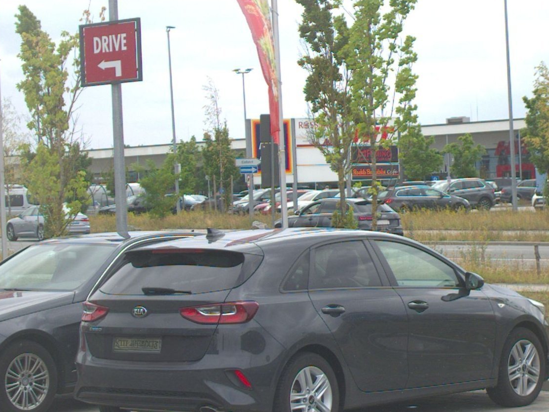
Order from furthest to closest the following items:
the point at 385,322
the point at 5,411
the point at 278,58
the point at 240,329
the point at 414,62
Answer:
the point at 278,58
the point at 414,62
the point at 5,411
the point at 385,322
the point at 240,329

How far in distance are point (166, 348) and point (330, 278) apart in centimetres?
122

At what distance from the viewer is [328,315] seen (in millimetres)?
11361

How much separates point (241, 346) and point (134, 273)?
4.34ft

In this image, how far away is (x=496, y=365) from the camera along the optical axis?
1269 centimetres

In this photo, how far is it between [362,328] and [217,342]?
1151 mm

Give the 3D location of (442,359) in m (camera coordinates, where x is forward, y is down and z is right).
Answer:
(12.29, 1.11, 1.22)

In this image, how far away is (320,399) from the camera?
11234mm

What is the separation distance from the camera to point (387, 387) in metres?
11.8

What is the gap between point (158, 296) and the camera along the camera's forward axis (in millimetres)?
11408

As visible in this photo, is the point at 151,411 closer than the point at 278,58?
Yes

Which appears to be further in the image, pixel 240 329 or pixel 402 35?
pixel 402 35

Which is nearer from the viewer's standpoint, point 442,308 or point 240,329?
point 240,329

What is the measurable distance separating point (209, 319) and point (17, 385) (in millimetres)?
2662

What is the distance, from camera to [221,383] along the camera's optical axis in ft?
35.9

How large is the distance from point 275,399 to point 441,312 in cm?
189

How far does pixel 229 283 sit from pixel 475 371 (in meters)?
2.43

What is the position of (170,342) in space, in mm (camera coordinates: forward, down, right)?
(11225, 900, -689)

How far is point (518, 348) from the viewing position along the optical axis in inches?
510

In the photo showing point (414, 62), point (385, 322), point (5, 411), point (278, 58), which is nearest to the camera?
point (385, 322)

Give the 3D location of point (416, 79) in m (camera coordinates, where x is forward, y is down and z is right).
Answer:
(20.09, -1.50, 1.68)

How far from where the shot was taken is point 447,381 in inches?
488

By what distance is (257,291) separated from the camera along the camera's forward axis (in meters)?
11.1
